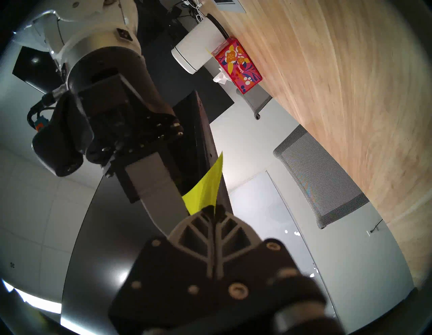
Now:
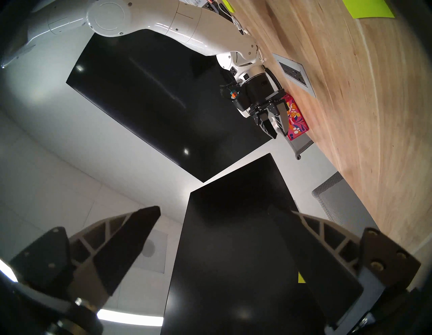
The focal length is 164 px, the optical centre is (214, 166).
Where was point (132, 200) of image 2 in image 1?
[96, 190]
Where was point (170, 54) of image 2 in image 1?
hidden
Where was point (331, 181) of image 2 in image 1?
[293, 136]
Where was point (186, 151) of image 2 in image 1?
hidden
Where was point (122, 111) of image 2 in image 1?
hidden
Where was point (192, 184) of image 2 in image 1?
hidden
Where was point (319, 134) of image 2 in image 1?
[270, 77]
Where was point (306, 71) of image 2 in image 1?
out of view
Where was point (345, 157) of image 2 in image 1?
[299, 93]
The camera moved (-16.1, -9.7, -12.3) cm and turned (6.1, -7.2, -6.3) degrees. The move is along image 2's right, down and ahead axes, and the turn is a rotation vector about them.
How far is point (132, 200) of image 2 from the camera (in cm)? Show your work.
Same point in image 1: (96, 190)
Lens distortion: too large to triangulate
Depth ≈ 232.1 cm
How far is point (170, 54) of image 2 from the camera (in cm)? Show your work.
Same point in image 1: hidden, so can't triangulate
Depth ≈ 108.2 cm
